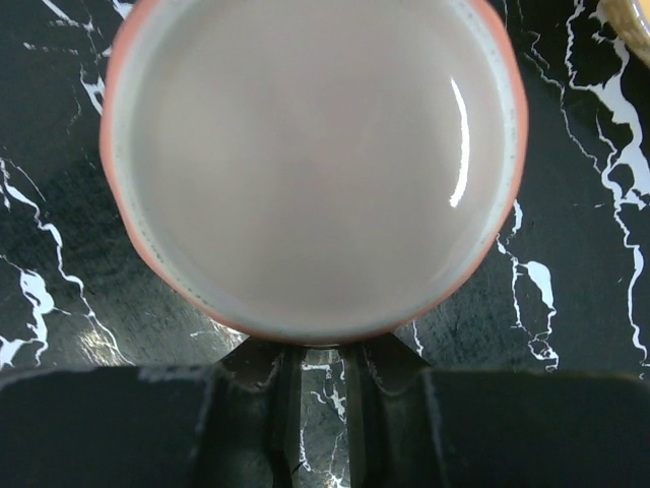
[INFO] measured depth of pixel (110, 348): 18.2 centimeters
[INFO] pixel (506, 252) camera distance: 17.6 centimeters
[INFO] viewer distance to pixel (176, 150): 6.8 centimeters
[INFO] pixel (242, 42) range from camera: 6.2 centimeters
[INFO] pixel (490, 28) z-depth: 6.5 centimeters
